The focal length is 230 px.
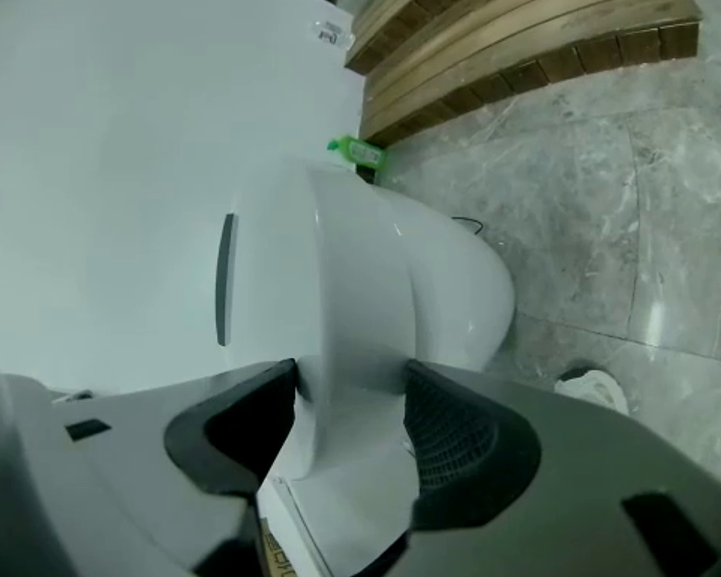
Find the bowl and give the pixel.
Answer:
(472,294)

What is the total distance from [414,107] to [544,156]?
14.83 inches

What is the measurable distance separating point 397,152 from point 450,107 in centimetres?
27.4

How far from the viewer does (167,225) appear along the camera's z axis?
51.4 centimetres

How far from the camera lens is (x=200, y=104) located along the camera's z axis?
462 mm

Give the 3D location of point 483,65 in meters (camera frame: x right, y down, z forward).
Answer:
(0.285, -0.482, 0.326)

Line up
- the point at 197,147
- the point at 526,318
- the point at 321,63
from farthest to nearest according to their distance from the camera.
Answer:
the point at 321,63
the point at 197,147
the point at 526,318

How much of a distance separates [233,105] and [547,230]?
916 mm

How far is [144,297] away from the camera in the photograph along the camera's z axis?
0.518 metres

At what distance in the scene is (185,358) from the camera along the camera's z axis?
0.614 meters

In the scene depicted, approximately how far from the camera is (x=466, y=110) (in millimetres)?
466

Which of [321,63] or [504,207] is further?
[321,63]

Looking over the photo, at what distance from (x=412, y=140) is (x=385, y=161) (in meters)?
0.148

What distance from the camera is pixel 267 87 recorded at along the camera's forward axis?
0.550 metres

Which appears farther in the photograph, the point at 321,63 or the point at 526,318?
the point at 321,63

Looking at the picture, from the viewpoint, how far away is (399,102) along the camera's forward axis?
0.562 m

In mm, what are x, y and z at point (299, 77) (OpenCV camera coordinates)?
(-217, -752, 589)

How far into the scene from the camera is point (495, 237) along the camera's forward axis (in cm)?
46.6

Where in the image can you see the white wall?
[96, 57]
